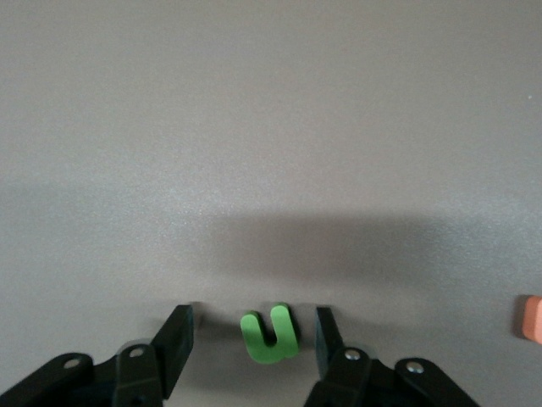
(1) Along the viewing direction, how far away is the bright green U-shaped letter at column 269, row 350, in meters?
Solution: 0.150 m
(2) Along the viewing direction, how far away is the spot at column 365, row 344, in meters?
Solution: 0.155 m
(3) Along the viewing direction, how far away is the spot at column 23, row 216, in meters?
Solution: 0.167 m
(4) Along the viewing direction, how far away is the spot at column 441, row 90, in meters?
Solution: 0.160 m
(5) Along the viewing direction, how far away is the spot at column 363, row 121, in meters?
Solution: 0.161 m
